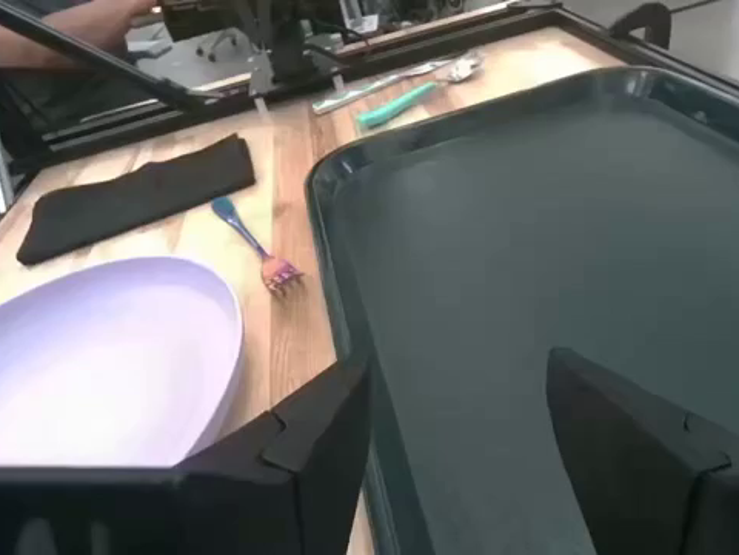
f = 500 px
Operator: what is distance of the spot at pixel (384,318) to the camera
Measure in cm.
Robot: 32 cm
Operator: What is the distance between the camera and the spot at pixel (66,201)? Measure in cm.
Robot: 59 cm
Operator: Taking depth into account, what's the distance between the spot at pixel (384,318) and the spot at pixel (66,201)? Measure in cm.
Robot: 45 cm
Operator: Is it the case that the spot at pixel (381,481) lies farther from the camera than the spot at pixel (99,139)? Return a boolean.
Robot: False
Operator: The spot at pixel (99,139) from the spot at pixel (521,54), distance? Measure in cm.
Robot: 57 cm
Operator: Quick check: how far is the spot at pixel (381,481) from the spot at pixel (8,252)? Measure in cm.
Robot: 49 cm
